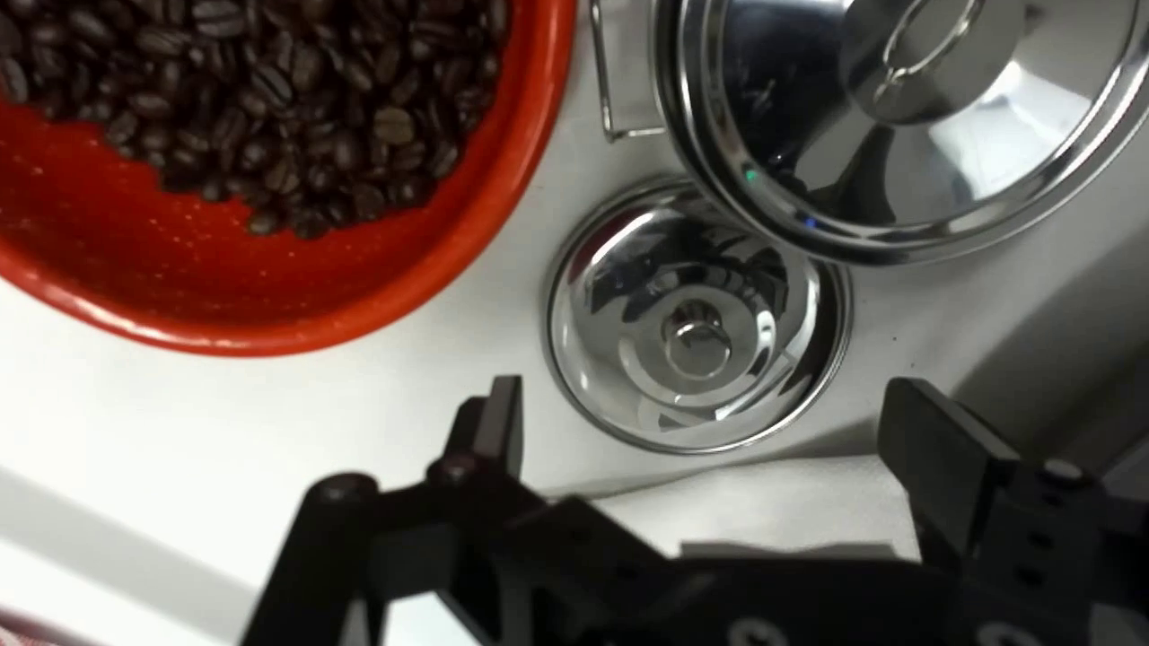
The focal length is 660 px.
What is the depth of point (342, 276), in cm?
17.1
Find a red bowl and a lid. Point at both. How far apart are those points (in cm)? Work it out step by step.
Red bowl: at (141, 258), depth ≈ 17.0 cm
Lid: at (700, 315), depth ≈ 18.7 cm
Gap across the image ≈ 14.8 cm
Depth gap = 18.7 - 17.0 = 1.7 cm
Total distance = sqrt(gap across the image^2 + depth gap^2) = sqrt(14.8^2 + 1.7^2) = 14.9 cm
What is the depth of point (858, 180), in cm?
14.3
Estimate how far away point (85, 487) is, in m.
0.244
